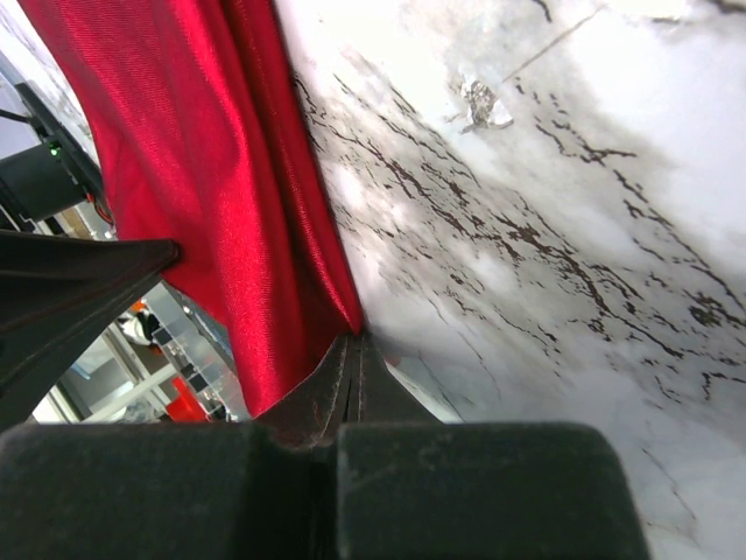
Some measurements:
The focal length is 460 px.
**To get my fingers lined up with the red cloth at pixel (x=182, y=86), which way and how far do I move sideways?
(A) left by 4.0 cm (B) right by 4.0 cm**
(A)

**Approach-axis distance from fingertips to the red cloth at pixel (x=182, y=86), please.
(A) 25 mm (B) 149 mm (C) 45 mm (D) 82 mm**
(A)

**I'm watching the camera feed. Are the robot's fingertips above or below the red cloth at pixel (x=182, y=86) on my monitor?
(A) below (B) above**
(A)

